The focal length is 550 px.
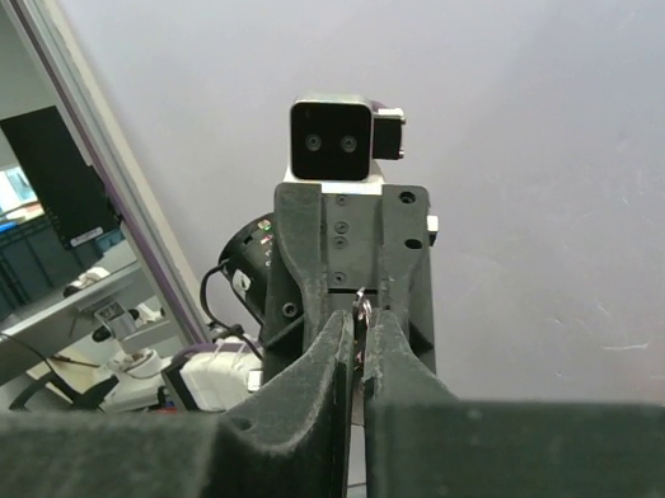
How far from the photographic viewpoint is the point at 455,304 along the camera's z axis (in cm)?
72.9

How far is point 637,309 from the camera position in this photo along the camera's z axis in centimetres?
67.6

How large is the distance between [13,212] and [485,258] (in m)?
2.844

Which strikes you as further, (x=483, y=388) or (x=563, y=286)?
(x=483, y=388)

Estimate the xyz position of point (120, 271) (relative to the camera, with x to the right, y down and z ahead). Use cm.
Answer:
(-33.4, 3.6, 91.3)

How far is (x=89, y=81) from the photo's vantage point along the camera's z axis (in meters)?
0.730

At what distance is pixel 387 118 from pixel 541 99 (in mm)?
409

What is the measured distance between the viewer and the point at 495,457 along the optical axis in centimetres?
3.1

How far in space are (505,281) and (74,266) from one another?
2675 millimetres

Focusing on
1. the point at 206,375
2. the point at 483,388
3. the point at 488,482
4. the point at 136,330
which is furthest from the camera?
the point at 136,330

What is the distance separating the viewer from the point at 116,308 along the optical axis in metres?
0.929

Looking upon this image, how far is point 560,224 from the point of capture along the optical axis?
0.660 m

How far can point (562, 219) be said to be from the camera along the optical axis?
2.159ft

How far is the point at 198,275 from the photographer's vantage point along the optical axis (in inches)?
31.67

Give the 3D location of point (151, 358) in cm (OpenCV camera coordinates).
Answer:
(-45.7, 28.2, 146.1)

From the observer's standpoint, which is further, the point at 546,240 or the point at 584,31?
the point at 546,240

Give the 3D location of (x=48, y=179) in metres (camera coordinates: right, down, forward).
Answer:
(-0.421, -0.103, 0.872)

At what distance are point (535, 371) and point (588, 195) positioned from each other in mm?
257

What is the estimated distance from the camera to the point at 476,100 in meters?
0.634

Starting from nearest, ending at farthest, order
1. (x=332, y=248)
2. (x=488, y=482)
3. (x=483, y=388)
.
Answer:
(x=488, y=482) → (x=332, y=248) → (x=483, y=388)

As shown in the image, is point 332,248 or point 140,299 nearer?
point 332,248

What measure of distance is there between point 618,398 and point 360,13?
60.9 cm

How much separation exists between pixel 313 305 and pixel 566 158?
0.531 meters
